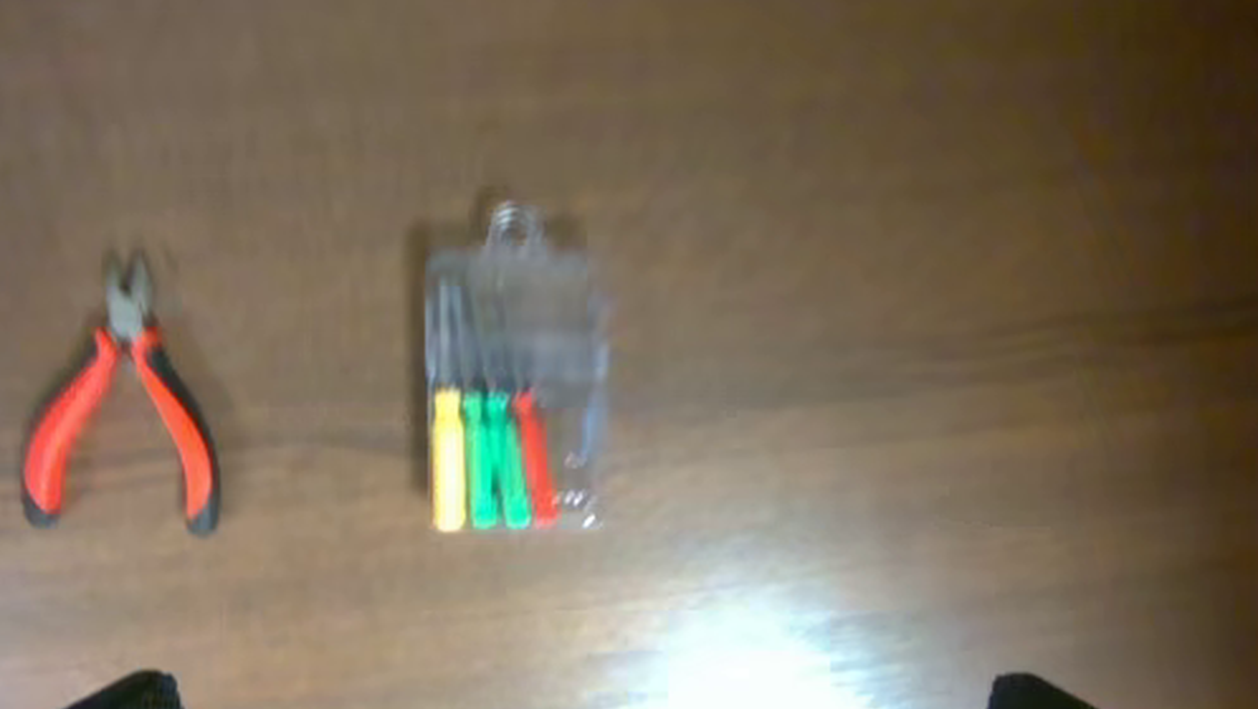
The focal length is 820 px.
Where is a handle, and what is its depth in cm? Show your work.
Position in the image: (72, 403)
Edge pixels: (28, 514), (99, 330)
Apparent span = √((99 - 28)² + (514 - 330)²) = 197 px
Real span ≈ 7.7 cm
Distance = focal length × real span / apparent span = 820 × 7.7 / 197 = 32.1 cm
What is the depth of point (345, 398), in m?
0.339
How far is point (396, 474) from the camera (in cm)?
34.5
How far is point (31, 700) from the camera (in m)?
0.337
